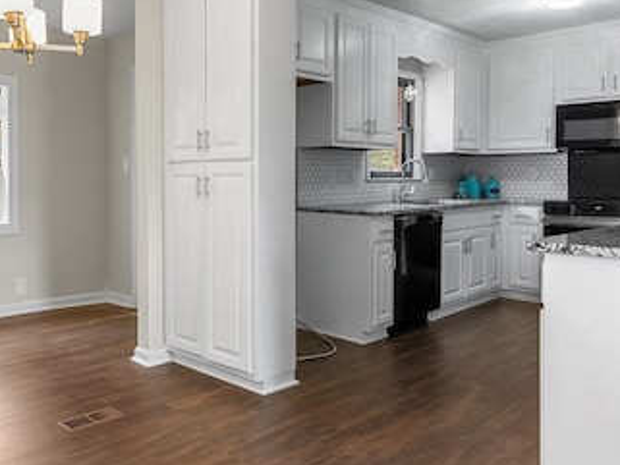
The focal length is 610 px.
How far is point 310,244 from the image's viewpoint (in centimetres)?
457

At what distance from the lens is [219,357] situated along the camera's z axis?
3.42m

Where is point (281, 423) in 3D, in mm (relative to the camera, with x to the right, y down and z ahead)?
(-148, 871, 2870)

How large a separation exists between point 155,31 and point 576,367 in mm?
2858

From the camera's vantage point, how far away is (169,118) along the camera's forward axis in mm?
3641

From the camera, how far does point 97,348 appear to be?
13.1ft

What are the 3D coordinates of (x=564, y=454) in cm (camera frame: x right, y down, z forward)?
(79, 70, 216)

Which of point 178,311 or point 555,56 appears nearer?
point 178,311

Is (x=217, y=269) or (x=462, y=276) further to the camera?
(x=462, y=276)

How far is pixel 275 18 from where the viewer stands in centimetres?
318

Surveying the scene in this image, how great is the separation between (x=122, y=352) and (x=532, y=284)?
12.1ft

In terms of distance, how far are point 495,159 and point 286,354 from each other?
403 cm

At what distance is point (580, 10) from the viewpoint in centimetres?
505

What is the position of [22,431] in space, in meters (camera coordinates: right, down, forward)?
(-1.29, 0.89, 2.62)

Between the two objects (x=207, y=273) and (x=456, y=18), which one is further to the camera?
(x=456, y=18)

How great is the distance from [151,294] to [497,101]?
4012mm

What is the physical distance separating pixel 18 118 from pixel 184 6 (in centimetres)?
210

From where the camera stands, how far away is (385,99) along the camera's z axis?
492 cm

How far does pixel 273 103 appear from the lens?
3214 millimetres

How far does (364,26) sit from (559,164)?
102 inches

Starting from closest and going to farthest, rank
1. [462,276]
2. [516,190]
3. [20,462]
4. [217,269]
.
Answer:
1. [20,462]
2. [217,269]
3. [462,276]
4. [516,190]

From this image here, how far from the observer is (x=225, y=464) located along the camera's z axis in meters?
2.44

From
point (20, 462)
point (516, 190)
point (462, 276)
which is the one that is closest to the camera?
point (20, 462)
